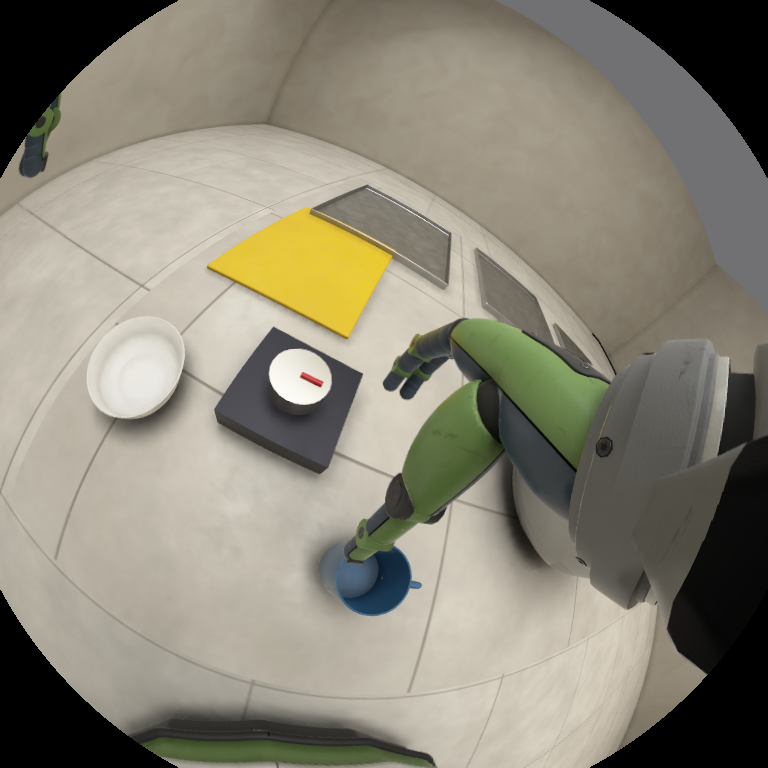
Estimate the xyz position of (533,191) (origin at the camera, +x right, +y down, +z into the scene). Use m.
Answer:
(1.590, -2.047, 1.938)

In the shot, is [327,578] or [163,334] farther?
[163,334]

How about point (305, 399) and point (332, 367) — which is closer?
point (305, 399)

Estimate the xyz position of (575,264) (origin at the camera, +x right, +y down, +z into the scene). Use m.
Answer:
(2.333, -1.456, 2.367)

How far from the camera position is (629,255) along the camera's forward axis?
1.94 meters

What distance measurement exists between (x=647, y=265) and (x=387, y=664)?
13.971 feet

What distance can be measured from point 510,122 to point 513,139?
198 mm

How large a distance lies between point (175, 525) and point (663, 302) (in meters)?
4.88

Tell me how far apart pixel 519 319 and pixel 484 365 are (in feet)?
4.15

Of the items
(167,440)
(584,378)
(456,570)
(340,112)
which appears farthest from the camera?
(340,112)

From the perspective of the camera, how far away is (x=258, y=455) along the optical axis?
353 millimetres

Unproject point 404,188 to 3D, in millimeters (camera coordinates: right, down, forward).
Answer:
(179, -1703, 1841)

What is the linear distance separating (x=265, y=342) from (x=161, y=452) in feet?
0.80

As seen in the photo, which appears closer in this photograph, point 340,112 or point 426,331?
point 426,331

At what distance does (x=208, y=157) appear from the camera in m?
0.86

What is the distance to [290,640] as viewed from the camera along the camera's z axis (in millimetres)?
223

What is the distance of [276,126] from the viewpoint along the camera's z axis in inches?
71.70

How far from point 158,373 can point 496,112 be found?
3.21 metres

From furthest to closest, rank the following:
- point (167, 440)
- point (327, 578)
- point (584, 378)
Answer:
point (167, 440) > point (327, 578) > point (584, 378)

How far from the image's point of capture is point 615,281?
7.463 feet

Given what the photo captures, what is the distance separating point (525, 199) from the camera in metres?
2.04

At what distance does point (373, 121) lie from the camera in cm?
174.9

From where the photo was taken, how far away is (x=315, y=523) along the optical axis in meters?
0.34
